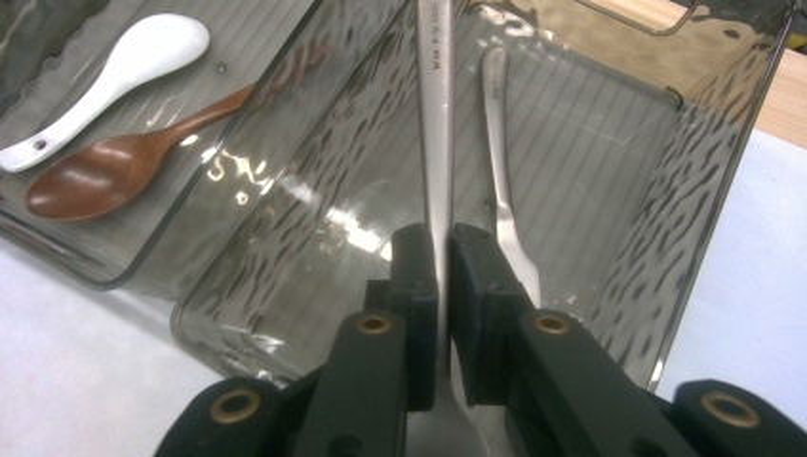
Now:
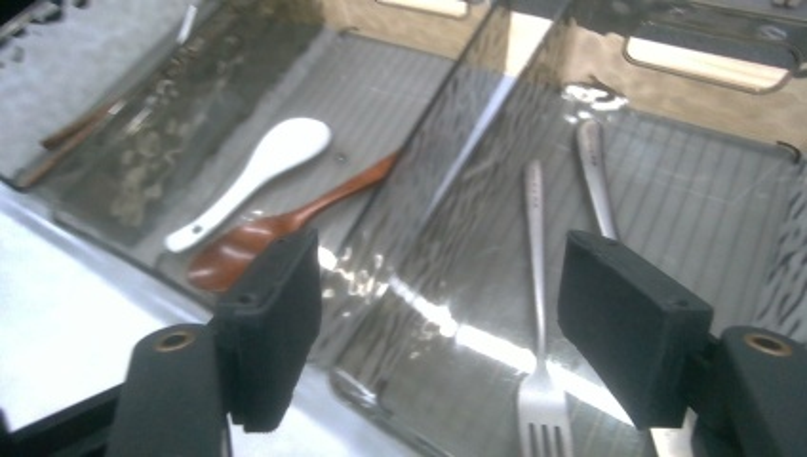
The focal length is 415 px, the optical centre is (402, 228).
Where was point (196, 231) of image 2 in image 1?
[40, 146]
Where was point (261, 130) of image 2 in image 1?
[124, 25]
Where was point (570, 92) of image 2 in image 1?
[480, 12]
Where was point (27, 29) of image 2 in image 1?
out of view
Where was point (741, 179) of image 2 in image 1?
[629, 122]
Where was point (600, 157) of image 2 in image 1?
[502, 88]
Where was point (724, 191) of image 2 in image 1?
[612, 133]
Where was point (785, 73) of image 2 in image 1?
[681, 15]
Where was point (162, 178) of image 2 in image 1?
out of view
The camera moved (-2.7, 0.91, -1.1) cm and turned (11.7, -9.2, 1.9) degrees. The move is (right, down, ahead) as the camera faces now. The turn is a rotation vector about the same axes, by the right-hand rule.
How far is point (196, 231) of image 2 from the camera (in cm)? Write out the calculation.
Same point in image 1: (40, 146)
Lens distortion: small
Corrected for the turn = (40, 146) rotated by (-11.7, 9.2, -1.9) degrees = (147, 246)
Parallax in x = 147 - 196 = -49 px
Pixels from centre = 147 - 402 = -255 px
Depth = (focal length * move right - pixels from centre * move ahead) / parallax = (415 * (-2.7) - (-255) * (-1.1)) / (-49) = (-1120.5 - 280.5) / (-49) = -1401 / (-49) = 28.6 cm
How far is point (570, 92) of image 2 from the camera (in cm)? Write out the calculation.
Same point in image 1: (480, 12)
Lens distortion: small
Corrected for the turn = (480, 12) rotated by (-11.7, 9.2, -1.9) degrees = (537, 101)
Parallax in x = 537 - 570 = -33 px
Pixels from centre = 537 - 402 = 135 px
Depth = (focal length * move right - pixels from centre * move ahead) / parallax = (415 * (-2.7) - 135 * (-1.1)) / (-33) = (-1120.5 - (-148.5)) / (-33) = -972 / (-33) = 29.5 cm
